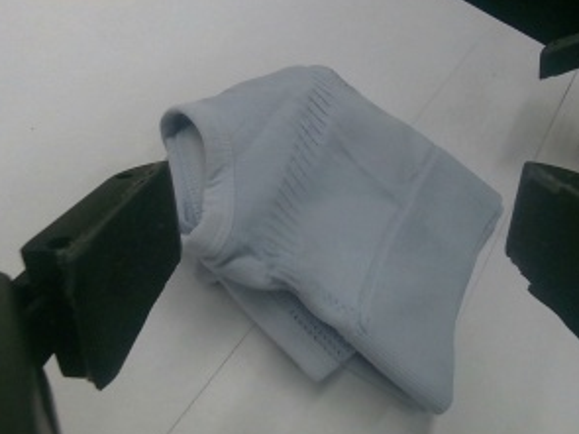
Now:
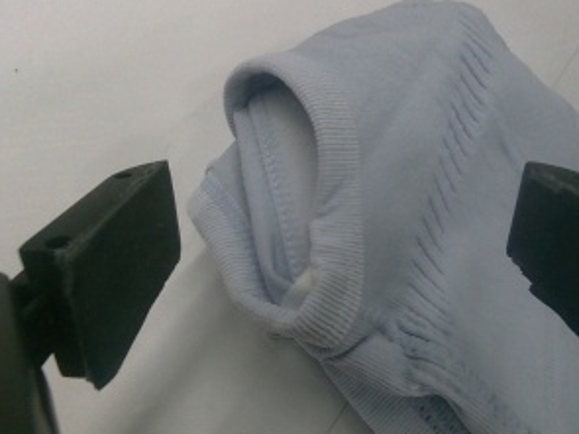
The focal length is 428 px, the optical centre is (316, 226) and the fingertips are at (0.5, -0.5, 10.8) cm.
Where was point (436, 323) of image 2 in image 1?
[287, 248]
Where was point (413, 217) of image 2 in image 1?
[272, 189]
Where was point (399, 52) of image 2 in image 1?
[265, 97]
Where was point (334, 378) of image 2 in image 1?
[233, 295]
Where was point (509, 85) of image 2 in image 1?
[346, 113]
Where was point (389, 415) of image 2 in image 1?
[267, 313]
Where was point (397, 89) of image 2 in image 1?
[261, 118]
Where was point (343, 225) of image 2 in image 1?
[222, 190]
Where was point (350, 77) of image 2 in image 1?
[230, 113]
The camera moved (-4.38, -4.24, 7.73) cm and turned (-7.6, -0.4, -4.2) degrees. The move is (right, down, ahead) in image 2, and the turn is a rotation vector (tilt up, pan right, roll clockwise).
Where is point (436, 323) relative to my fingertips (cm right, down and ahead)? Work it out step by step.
In image 1: (287, 248)
Lens distortion: small
With the camera's turn undone = (287, 248) rotated by (7.6, 0.4, 4.2) degrees = (290, 189)
Disparity in x = 290 - 436 = -146 px
Pixels from centre = 290 - 316 = -26 px
Depth = (focal length * move right - pixels from centre * move ahead) / disparity = (428 * (-4.38) - (-26) * 7.73) / (-146) = (-1874.64 - (-200.98)) / (-146) = -1673.66 / (-146) = 11.5 cm
Right of the camera = (x - centre x) * depth / focal length = (436 - 316) * 11.5 / 428 = 3.2 cm
Down from the camera = (y - centre y) * depth / focal length = (323 - 226) * 11.5 / 428 = 2.6 cm
From the fingertips = (right, down, depth) - fingertips = (3.2, 2.6, 11.5) - (0.5, -0.5, 10.8) = (2.7, 3.1, 0.7) cm
Between the fingers? no
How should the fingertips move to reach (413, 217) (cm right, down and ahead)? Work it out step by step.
In image 1: (272, 189)
Lens distortion: small
With the camera's turn undone = (272, 189) rotated by (7.6, 0.4, 4.2) degrees = (279, 128)
Disparity in x = 279 - 413 = -134 px
Pixels from centre = 279 - 316 = -37 px
Depth = (focal length * move right - pixels from centre * move ahead) / disparity = (428 * (-4.38) - (-37) * 7.73) / (-134) = (-1874.64 - (-286.01)) / (-134) = -1588.63 / (-134) = 11.9 cm
Right of the camera = (x - centre x) * depth / focal length = (413 - 316) * 11.9 / 428 = 2.7 cm
Down from the camera = (y - centre y) * depth / focal length = (217 - 226) * 11.9 / 428 = -0.3 cm
From the fingertips = (right, down, depth) - fingertips = (2.7, -0.3, 11.9) - (0.5, -0.5, 10.8) = (2.2, 0.2, 1.1) cm
Between the fingers? maybe
